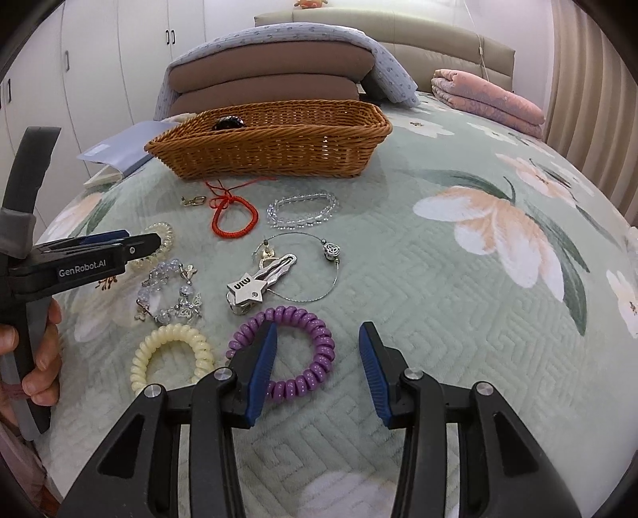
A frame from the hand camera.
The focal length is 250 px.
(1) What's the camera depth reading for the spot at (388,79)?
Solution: 0.543m
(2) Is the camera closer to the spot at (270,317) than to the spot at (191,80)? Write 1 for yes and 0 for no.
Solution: 1
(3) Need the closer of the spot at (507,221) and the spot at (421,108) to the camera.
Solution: The spot at (507,221)
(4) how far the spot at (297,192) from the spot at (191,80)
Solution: 0.686m
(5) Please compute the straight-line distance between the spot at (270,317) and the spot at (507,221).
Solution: 0.257m
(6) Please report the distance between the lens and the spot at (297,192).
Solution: 0.234m
